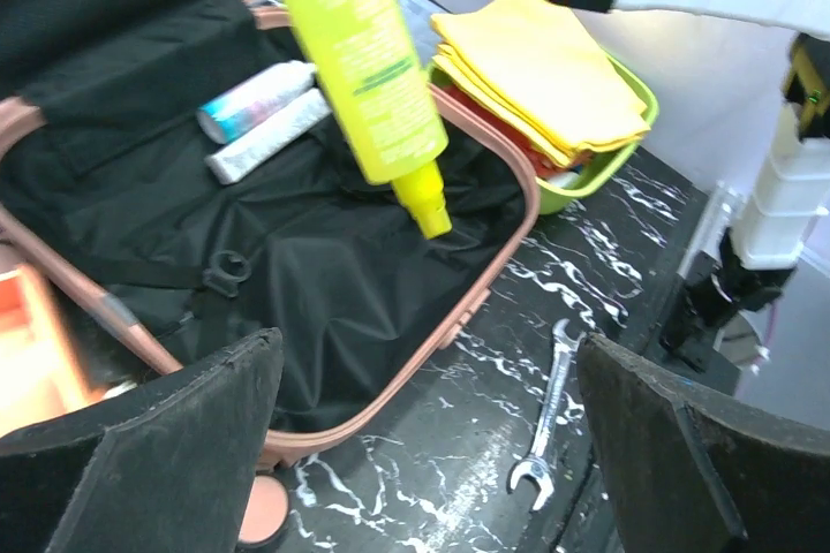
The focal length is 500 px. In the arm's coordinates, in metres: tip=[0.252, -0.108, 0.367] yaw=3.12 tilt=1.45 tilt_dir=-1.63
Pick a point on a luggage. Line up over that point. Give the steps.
Luggage: at (194, 262)
Going straight down, the gripper lands at: (311, 507)
Offset right in the image ≈ -0.145 m
Offset up in the image ≈ 0.214 m
Image right, in the arm's axes = (cos(yaw), sin(yaw)) = (cos(3.12), sin(3.12)) = (-1.000, 0.022)
Image up, in the arm's axes = (-sin(yaw), cos(yaw)) = (-0.022, -1.000)
Move = offset right · image right + offset up · image up = -0.145 · (-1.000, 0.022) + 0.214 · (-0.022, -1.000) = (0.140, -0.217) m
New position = tip + move = (0.252, -0.108) + (0.140, -0.217) = (0.392, -0.325) m
Length of the move = √(0.140² + (-0.217)²) = 0.258 m
Lined up before moving (within 0.02 m)? 0.258 ≥ 0.02, so no
